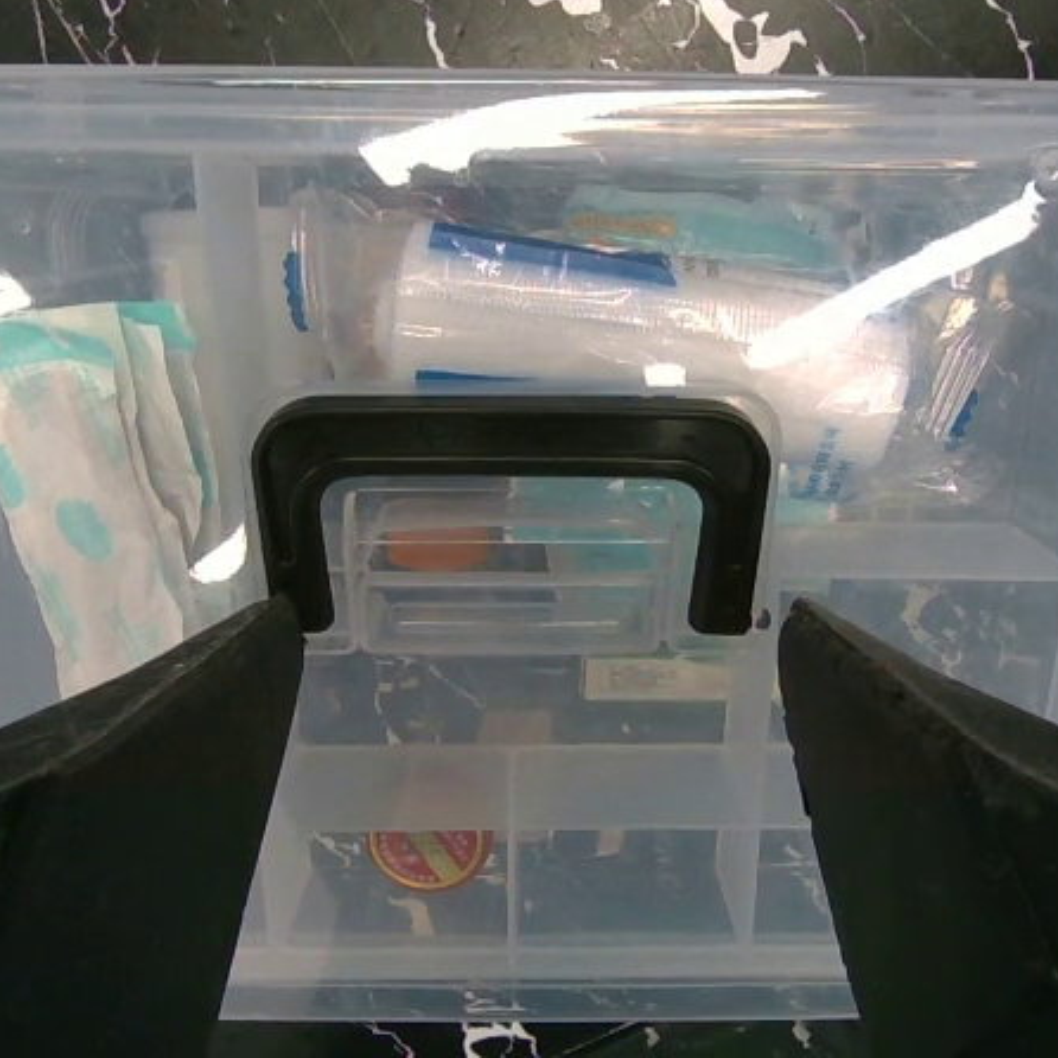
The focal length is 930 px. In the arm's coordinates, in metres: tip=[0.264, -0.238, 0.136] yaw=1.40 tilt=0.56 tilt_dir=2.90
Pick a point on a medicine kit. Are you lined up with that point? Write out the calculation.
Medicine kit: pixel (544, 375)
Going straight down, the gripper lands at: (532, 596)
Gap right in the image: about 0.002 m
Gap up in the image: about 0.038 m
Image right, in the arm's axes = (cos(yaw), sin(yaw)) = (cos(1.40), sin(1.40)) = (0.170, 0.985)
Image up, in the arm's axes = (-sin(yaw), cos(yaw)) = (-0.985, 0.170)
Move = gap right * image right + gap up * image up = 0.002 * (0.170, 0.985) + 0.038 * (-0.985, 0.170) = (-0.037, 0.008) m
New position = tip + move = (0.264, -0.238) + (-0.037, 0.008) = (0.227, -0.230) m
Length of the move = sqrt((-0.037)^2 + 0.008^2) = 0.038 m
Lined up (within 0.02 m)? 0.038 >= 0.02, so no
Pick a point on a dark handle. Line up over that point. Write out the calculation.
Dark handle: pixel (316, 442)
Going straight down, the gripper lands at: (532, 596)
Gap right in the image: about -0.032 m
Gap up in the image: about 0.029 m
Image right, in the arm's axes = (cos(yaw), sin(yaw)) = (cos(1.40), sin(1.40)) = (0.170, 0.985)
Image up, in the arm's axes = (-sin(yaw), cos(yaw)) = (-0.985, 0.170)
Move = gap right * image right + gap up * image up = -0.032 * (0.170, 0.985) + 0.029 * (-0.985, 0.170) = (-0.034, -0.027) m
New position = tip + move = (0.264, -0.238) + (-0.034, -0.027) = (0.230, -0.265) m
Length of the move = sqrt((-0.034)^2 + (-0.027)^2) = 0.043 m
Lined up before the move (within 0.02 m)? 0.043 >= 0.02, so no
